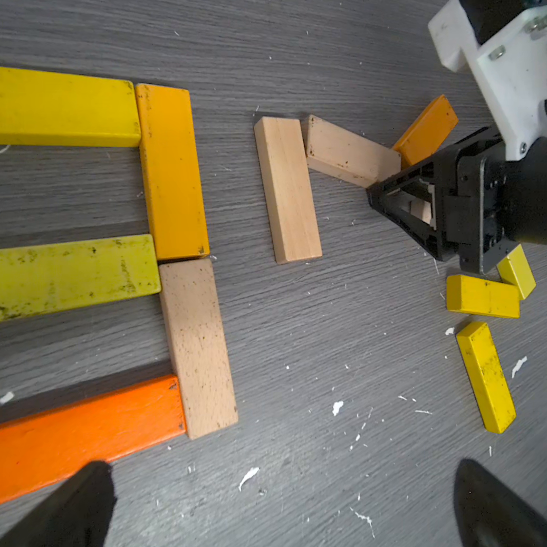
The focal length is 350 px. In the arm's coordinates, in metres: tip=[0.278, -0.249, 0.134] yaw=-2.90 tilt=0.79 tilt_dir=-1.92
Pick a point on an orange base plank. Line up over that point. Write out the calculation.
Orange base plank: pixel (73, 438)
Spot straight below the gripper: (175, 416)
Gap right in the picture ≈ -0.047 m
Gap up in the picture ≈ -0.005 m
Picture right, in the arm's axes = (cos(yaw), sin(yaw)) = (cos(-2.90), sin(-2.90)) = (-0.971, -0.239)
Picture up, in the arm's axes = (-sin(yaw), cos(yaw)) = (0.239, -0.971)
Move = gap right × picture right + gap up × picture up = -0.047 × (-0.971, -0.239) + (-0.005) × (0.239, -0.971) = (0.044, 0.016) m
New position = tip + move = (0.278, -0.249) + (0.044, 0.016) = (0.322, -0.233) m
Length of the move = √(0.044² + 0.016²) = 0.047 m
Lined up before the move (within 0.02 m)? 0.047 ≥ 0.02, so no
